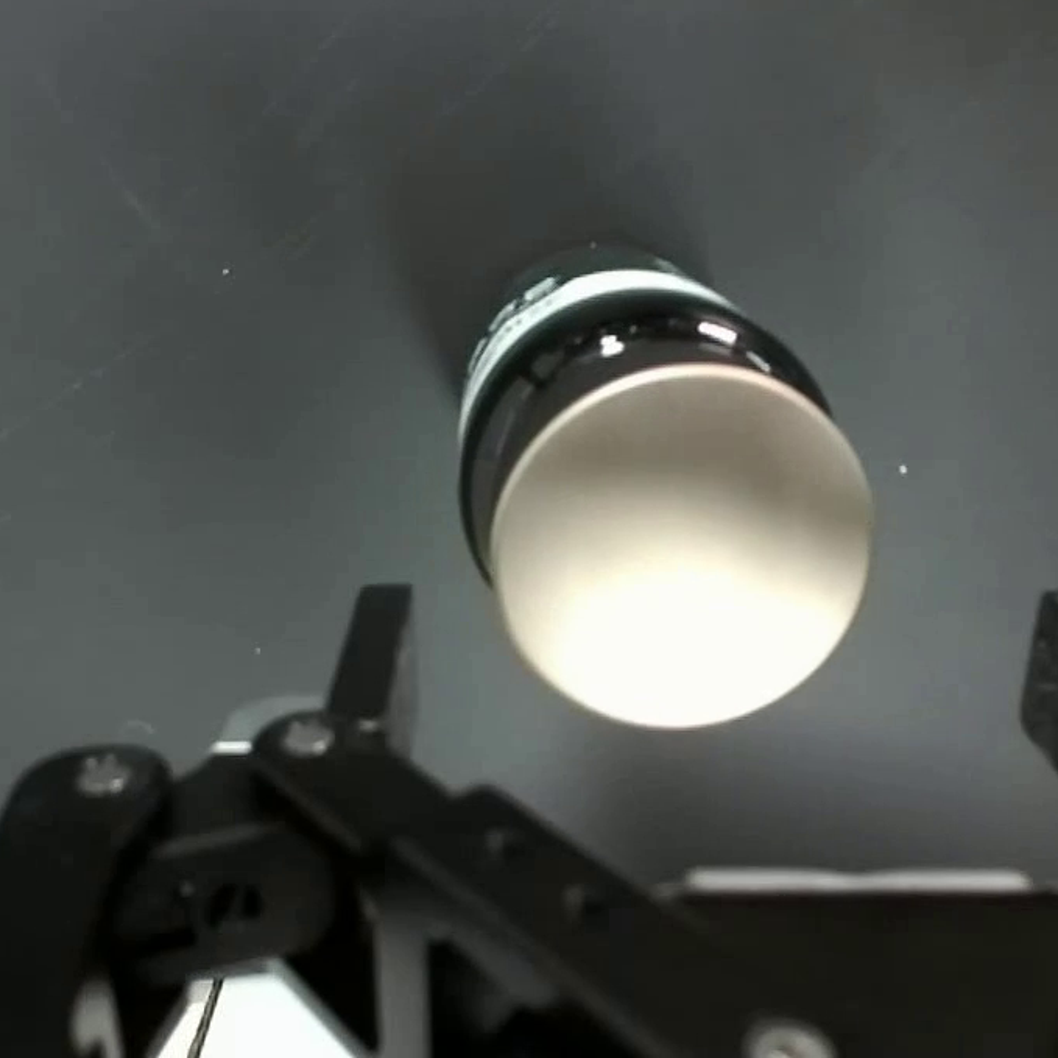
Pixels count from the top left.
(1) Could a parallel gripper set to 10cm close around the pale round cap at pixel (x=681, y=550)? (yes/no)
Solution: yes
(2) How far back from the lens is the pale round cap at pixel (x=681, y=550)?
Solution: about 15.7cm
